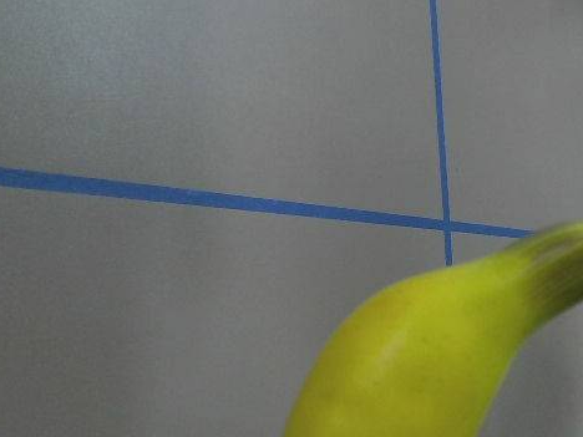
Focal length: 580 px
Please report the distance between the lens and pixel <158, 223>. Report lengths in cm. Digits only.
35.8
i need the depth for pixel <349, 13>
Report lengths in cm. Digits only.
49.2
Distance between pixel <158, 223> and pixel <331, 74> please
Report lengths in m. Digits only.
0.199
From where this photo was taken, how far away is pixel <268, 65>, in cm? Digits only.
43.0
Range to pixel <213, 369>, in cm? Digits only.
36.6
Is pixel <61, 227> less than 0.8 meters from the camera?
Yes.
